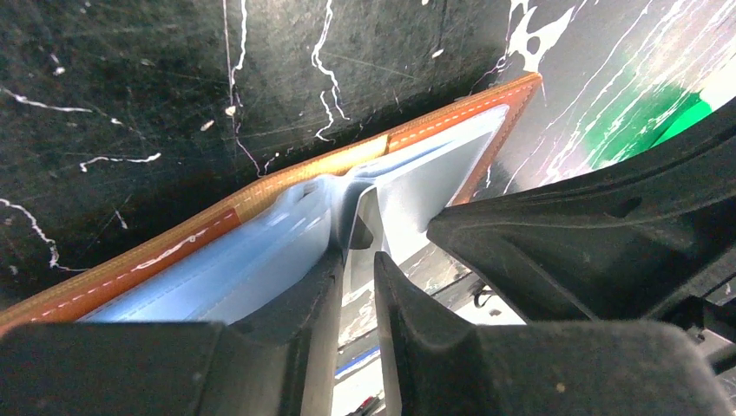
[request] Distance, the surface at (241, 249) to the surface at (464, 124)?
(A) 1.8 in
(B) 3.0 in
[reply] (B)
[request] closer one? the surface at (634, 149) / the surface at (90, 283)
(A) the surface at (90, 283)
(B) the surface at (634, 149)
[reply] (A)
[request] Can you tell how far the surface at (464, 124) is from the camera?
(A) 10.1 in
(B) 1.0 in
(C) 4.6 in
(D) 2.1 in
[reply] (C)
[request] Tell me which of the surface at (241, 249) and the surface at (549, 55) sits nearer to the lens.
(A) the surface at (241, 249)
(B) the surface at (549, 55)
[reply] (A)
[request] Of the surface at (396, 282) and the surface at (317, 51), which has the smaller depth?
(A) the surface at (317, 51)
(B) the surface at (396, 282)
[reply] (A)
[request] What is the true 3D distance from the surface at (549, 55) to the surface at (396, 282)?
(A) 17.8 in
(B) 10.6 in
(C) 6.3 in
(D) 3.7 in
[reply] (D)
